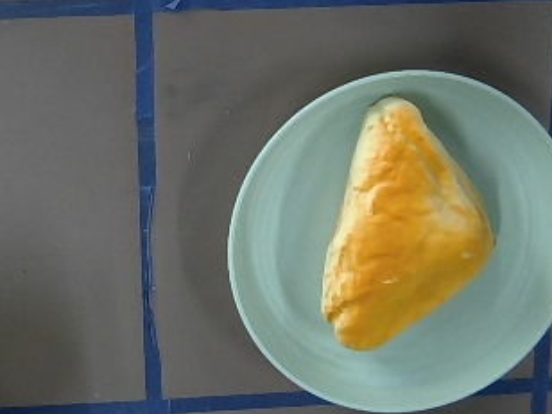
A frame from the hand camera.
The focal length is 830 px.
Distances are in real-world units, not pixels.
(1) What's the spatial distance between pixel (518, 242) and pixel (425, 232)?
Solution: approximately 8.1 cm
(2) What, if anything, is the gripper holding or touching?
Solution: No gripper is visible in the photo, and nothing appears to be held.
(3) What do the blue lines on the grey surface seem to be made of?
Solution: They seem to be made of strips of adhesive tape.
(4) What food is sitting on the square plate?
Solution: A pastry, but the plate is round
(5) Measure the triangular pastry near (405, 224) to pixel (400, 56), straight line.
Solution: approximately 9.7 cm
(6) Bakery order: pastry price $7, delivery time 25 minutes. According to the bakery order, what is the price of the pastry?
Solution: The pastry's price is $7.
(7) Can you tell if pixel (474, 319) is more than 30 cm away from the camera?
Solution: yes
